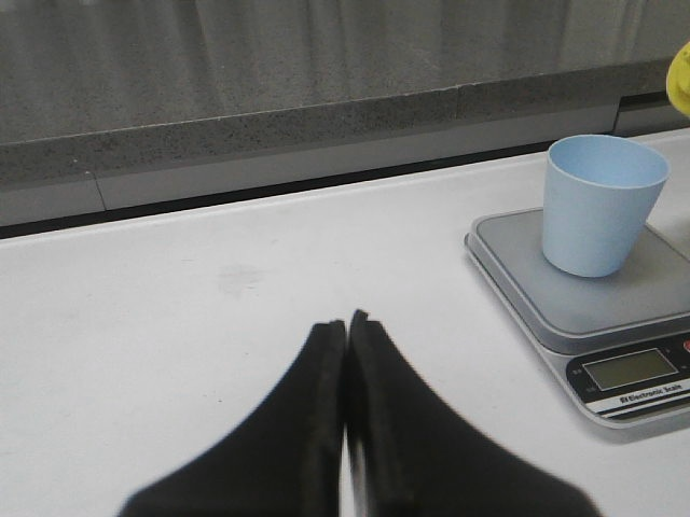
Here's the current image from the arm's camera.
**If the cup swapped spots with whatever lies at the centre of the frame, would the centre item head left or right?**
right

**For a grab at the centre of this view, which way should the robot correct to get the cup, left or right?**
right

